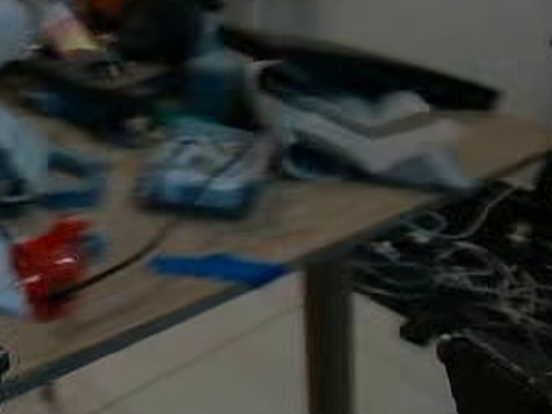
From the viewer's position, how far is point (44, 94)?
0.53 meters

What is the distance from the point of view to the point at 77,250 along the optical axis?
352mm

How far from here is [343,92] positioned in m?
0.64

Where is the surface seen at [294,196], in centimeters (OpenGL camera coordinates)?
(1.1, 0.6, -47.0)

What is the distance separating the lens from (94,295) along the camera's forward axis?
0.33 meters

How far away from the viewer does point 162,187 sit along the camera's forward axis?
0.42m

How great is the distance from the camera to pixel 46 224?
1.253 feet

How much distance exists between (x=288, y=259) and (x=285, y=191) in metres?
0.08

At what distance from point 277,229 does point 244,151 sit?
0.239 ft

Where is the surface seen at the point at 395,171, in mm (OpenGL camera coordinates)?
(77, 23, -509)

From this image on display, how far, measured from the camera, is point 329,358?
72.1cm

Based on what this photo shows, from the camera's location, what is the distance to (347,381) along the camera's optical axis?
0.74 meters

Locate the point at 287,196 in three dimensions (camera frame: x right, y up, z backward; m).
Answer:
(0.006, 0.006, -0.468)

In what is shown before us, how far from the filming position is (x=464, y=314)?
1686 millimetres
